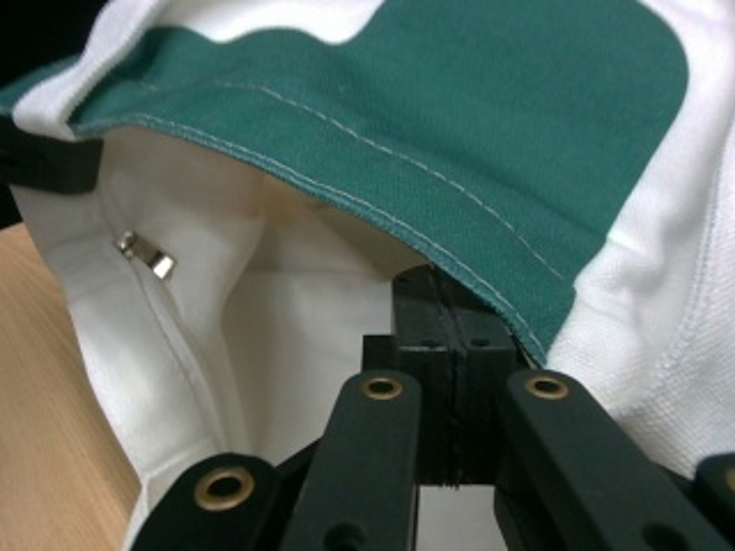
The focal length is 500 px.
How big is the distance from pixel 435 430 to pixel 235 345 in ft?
0.566

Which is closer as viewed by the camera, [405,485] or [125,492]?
[405,485]

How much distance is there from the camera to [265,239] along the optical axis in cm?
25.3

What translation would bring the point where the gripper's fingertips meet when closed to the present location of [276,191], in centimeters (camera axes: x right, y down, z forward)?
(-5.9, -4.8, 14.0)

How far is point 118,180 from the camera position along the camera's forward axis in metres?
0.206

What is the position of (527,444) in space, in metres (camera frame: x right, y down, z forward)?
(0.020, 0.022, 0.063)

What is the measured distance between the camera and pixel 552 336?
3.87 inches

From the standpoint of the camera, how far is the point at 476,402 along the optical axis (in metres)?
0.081

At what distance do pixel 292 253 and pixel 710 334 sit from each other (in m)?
0.189

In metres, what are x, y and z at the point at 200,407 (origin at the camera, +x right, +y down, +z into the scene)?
(-0.059, 0.047, 0.180)

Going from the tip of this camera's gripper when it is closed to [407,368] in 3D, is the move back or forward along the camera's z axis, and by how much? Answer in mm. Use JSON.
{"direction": "back", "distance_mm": 30}

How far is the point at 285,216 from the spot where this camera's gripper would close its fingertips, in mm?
155

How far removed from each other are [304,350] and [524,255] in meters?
0.142

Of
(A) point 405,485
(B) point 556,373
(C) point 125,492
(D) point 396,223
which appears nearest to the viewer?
(A) point 405,485

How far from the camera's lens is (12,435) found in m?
0.232

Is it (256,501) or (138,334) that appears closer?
(256,501)

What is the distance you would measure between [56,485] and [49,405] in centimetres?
4.5

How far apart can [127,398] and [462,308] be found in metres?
0.129

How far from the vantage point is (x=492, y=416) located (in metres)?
0.079

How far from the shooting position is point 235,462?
0.061 meters

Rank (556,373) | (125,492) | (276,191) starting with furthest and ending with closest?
1. (276,191)
2. (125,492)
3. (556,373)

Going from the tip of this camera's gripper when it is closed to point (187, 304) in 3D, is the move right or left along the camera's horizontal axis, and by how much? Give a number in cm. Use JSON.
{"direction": "left", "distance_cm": 8.4}

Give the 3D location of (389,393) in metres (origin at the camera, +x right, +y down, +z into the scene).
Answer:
(0.003, 0.018, 0.074)

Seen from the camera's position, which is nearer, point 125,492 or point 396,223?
point 396,223

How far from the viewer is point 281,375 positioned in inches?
9.03

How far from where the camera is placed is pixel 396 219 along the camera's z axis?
10.2 cm

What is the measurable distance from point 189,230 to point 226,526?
0.583 feet
